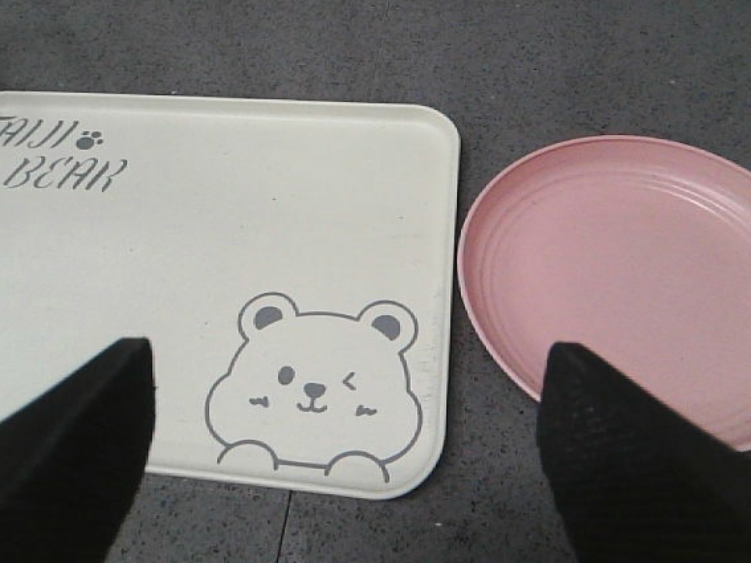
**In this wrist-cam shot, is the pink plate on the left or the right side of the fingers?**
Going by the photo, right.

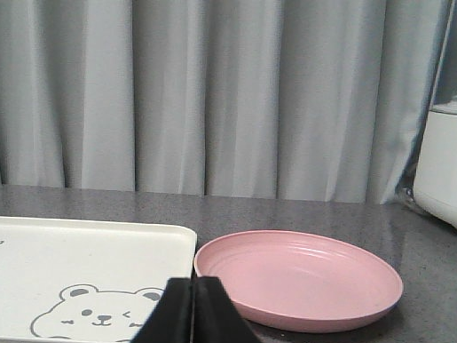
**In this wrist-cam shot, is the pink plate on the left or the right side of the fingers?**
Going by the photo, right.

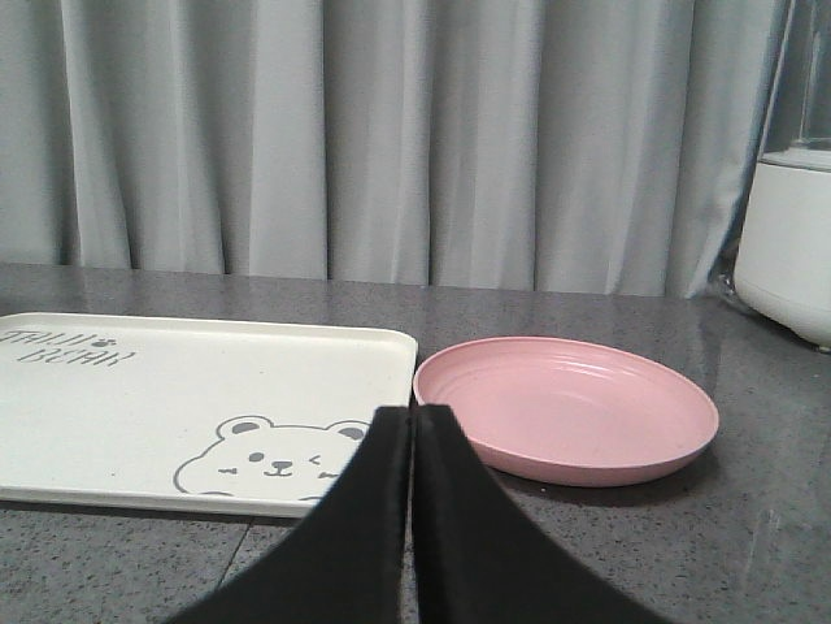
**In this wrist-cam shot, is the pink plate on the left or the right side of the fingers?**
Going by the photo, right.

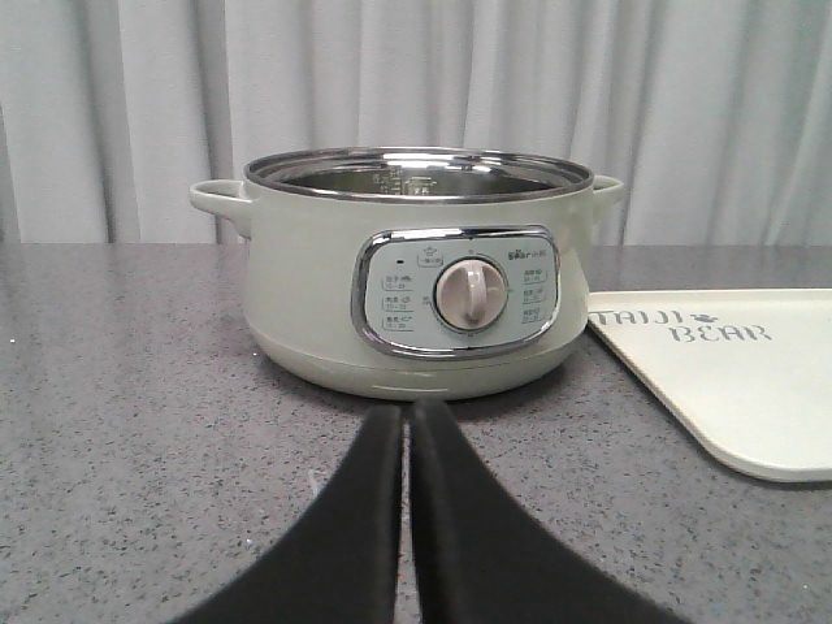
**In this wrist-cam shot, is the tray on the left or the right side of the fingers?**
Going by the photo, right.

